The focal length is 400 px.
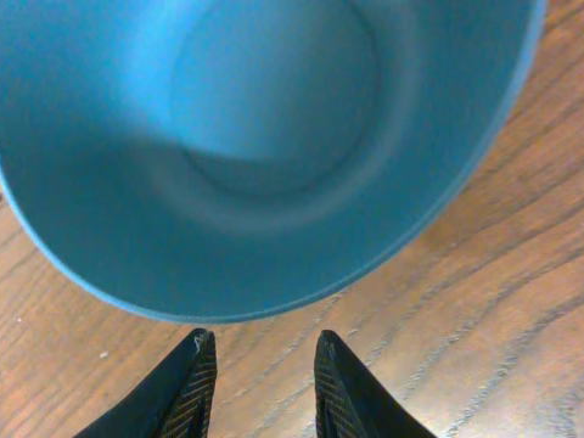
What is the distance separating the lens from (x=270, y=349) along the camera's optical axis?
0.542 ft

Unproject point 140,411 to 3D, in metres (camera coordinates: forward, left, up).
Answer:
(0.060, 0.024, -0.031)

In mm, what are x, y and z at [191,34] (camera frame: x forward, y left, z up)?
(172, 45, 82)

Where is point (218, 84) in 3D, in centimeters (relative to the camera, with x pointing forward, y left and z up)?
(17.0, 3.2, 5.9)

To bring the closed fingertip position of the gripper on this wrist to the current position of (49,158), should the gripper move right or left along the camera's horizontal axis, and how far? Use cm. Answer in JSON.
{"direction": "left", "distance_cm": 7.9}

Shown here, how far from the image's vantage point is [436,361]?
0.480ft

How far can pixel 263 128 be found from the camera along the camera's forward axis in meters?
0.165

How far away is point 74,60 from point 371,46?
0.113 meters

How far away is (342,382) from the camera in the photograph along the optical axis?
7.1 cm

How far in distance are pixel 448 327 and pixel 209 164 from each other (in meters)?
0.114

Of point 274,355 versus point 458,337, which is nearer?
point 458,337

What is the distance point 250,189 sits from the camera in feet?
0.545

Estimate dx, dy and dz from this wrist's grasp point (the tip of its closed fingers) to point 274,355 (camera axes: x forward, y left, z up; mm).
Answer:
(70, 0, -23)

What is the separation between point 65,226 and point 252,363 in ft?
0.305

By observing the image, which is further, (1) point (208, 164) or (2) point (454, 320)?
(1) point (208, 164)

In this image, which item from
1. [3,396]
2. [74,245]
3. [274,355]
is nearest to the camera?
[74,245]

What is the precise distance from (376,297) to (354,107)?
0.239ft

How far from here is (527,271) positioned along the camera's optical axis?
0.138m

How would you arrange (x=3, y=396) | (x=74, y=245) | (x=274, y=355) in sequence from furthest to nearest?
(x=3, y=396) > (x=274, y=355) > (x=74, y=245)

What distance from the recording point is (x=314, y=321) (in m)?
0.160

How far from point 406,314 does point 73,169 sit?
0.135m

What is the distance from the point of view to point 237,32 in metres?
0.167

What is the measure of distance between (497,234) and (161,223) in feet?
0.405

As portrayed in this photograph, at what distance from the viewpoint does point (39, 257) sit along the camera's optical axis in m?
0.205

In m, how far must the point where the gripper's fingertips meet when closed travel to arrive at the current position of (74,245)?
0.079

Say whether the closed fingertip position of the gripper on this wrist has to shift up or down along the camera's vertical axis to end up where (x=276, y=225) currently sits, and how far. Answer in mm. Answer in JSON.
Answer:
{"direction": "up", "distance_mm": 32}

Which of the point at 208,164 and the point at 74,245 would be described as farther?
the point at 208,164
